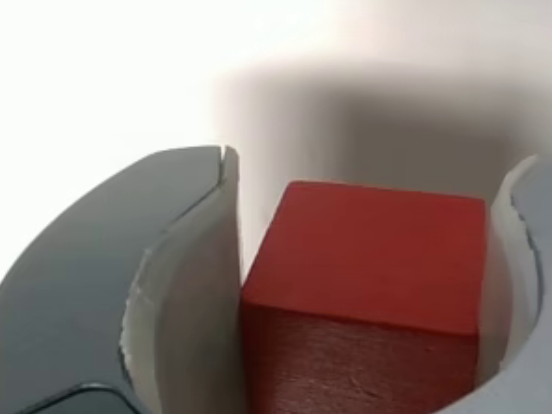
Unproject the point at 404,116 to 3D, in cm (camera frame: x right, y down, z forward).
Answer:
(3.6, -2.6, 20.8)

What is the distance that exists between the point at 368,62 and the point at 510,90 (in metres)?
0.039

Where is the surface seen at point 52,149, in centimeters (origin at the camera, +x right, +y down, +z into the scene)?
(-7.2, -1.9, 23.2)

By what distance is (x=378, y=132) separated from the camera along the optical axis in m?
0.212

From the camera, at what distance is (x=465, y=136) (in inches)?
8.22

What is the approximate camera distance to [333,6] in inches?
7.61

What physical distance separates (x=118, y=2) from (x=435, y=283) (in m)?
0.128

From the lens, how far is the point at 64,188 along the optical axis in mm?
240

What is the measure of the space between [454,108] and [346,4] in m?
0.042

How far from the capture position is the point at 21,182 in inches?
9.49

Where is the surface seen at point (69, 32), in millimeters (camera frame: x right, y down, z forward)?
(-60, -51, 208)

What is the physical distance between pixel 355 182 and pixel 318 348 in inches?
4.32

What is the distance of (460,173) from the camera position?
0.215 meters

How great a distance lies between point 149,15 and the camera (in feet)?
0.663

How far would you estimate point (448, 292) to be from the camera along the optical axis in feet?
0.389

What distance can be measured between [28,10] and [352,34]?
3.64 inches

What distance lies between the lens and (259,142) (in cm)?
22.0
